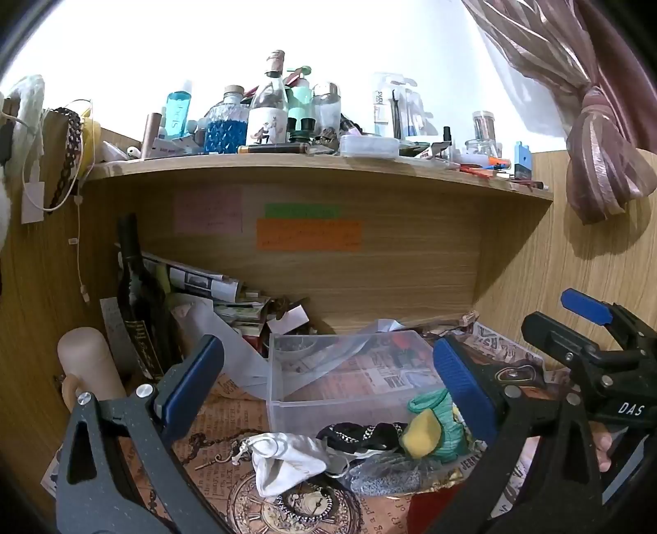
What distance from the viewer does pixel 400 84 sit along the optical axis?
1.330ft

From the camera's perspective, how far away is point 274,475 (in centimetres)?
16.6

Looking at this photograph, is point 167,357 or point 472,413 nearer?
point 472,413

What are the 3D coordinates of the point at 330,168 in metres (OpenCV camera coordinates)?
(0.002, -0.106, 0.261)

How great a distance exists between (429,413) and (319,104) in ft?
1.484

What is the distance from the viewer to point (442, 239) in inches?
21.07

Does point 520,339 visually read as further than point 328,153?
Yes

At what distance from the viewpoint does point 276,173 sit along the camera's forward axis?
12.47 inches

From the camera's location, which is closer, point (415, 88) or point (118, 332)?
point (118, 332)

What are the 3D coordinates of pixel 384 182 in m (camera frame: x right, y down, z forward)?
(0.093, -0.136, 0.394)

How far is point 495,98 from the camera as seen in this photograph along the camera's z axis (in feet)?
1.446

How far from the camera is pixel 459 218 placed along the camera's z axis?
52.8 centimetres

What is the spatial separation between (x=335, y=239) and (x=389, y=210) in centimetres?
12.8

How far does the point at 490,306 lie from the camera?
20.26 inches

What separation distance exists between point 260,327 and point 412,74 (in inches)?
25.54

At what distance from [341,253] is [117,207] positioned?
45.3 centimetres

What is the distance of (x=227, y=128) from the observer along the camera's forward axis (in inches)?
10.56
